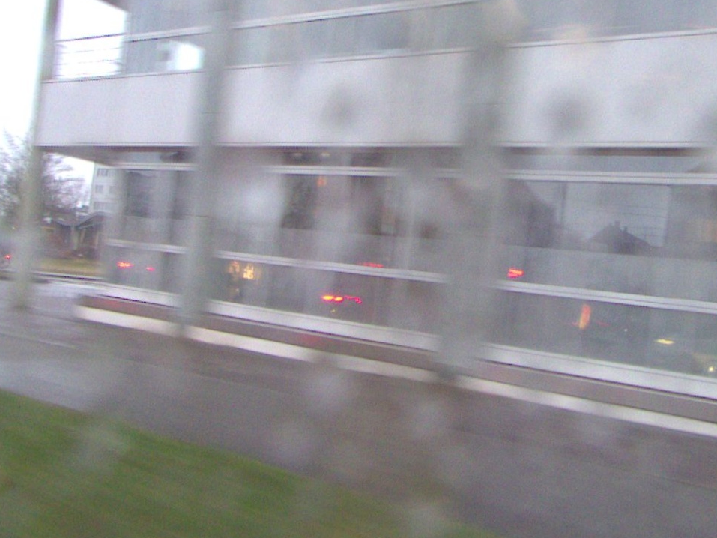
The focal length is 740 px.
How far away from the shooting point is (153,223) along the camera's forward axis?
14336 millimetres

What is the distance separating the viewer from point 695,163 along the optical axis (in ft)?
27.6

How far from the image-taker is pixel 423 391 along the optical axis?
254 cm

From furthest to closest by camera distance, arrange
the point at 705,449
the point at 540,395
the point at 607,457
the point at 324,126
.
the point at 324,126 > the point at 540,395 > the point at 705,449 > the point at 607,457

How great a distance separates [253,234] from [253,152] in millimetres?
1354

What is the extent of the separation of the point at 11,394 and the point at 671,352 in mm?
6841

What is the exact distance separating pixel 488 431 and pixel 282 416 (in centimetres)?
192

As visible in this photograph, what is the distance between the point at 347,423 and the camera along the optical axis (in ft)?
22.1

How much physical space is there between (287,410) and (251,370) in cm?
296

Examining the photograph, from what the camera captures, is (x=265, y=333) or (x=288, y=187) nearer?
(x=265, y=333)

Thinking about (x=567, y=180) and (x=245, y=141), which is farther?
(x=245, y=141)

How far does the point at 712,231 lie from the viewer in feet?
27.8

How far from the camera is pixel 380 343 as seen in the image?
1099 cm

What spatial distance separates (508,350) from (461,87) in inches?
295

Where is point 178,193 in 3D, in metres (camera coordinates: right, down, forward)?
(-3.32, -1.33, 14.33)

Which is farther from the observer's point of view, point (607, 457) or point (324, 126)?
point (324, 126)

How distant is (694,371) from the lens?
825 cm

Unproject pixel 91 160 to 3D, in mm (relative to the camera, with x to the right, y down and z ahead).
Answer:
(-5916, -2311, 17380)

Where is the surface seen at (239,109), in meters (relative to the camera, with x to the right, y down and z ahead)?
(-1.97, -2.56, 12.87)

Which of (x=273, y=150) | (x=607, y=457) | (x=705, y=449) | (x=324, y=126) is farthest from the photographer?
(x=273, y=150)

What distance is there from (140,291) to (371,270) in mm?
5323

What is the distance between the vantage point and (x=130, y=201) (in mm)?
16250

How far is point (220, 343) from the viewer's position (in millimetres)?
12435
